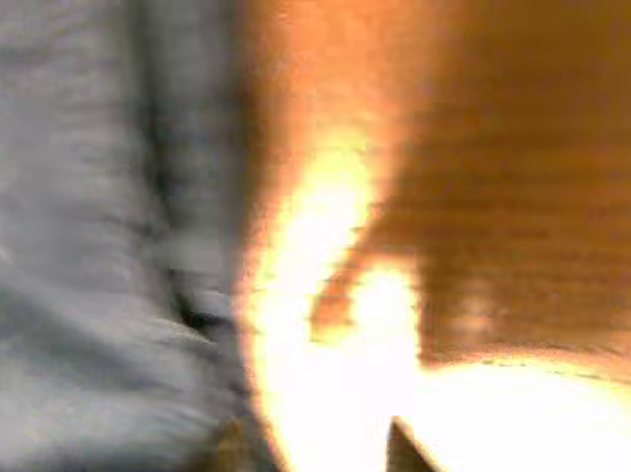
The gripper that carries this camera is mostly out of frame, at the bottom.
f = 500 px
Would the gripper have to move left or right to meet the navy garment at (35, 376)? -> My answer: left.
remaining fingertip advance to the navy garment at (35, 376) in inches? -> About 2.1 inches along the axis.
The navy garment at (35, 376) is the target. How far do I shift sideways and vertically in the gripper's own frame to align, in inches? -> You'd move 3.4 inches left and 0.9 inches down.
